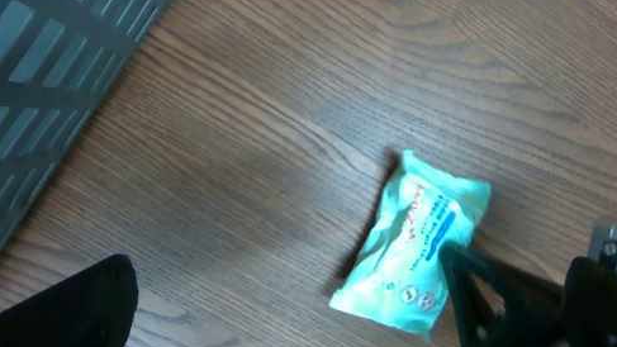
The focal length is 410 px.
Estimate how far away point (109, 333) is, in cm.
8.6
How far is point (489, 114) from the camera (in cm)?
33.0
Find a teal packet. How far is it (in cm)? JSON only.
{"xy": [392, 293], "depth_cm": 27.9}
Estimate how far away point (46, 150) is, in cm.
21.2
